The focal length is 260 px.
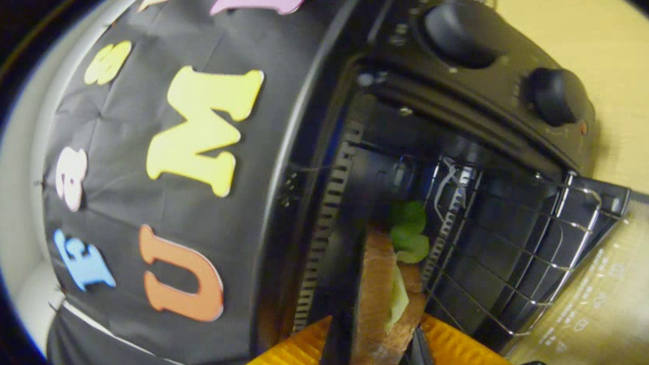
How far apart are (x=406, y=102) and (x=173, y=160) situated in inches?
27.78

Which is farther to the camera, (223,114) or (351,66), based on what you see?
(223,114)

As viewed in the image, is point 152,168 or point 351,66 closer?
point 351,66

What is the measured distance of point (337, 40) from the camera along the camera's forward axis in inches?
3.04

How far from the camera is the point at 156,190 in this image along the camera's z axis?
63.6 cm

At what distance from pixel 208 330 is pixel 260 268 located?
793 millimetres

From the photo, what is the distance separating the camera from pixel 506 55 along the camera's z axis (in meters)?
0.08

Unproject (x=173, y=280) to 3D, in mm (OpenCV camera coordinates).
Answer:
(-479, 309, 631)

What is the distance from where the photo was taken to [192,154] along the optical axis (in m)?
0.62

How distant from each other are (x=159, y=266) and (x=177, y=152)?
39.3 cm

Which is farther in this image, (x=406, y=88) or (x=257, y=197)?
(x=257, y=197)

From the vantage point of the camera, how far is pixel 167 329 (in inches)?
24.79

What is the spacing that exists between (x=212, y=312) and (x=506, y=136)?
810mm

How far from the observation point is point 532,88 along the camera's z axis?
0.08 metres

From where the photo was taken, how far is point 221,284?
2.005ft

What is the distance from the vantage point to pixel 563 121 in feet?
0.26

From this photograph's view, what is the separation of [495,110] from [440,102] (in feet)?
0.08

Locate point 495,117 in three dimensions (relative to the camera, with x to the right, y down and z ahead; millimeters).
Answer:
(68, -35, 86)

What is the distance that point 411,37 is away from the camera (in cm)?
7.6

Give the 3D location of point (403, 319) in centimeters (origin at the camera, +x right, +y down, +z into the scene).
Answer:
(3.4, 6.9, 9.5)

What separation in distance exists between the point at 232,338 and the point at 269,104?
2.492ft
